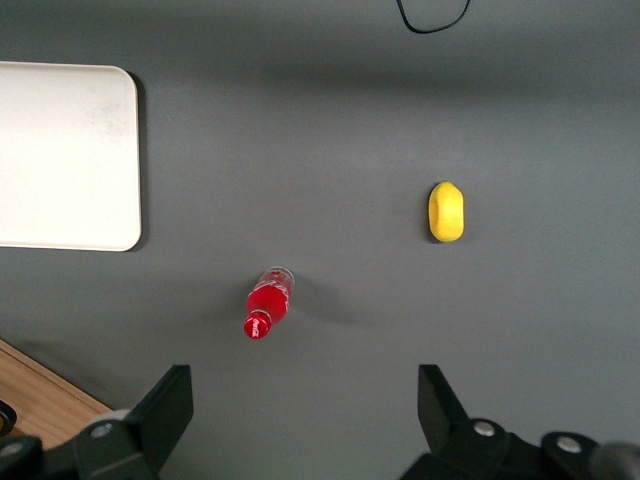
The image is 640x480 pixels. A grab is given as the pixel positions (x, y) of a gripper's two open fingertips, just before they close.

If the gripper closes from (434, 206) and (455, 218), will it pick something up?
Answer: No

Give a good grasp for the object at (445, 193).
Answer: [[419, 201], [470, 223]]

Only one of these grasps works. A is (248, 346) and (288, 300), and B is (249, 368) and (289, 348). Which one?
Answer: A

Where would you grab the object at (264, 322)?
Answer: [[241, 309], [280, 327]]

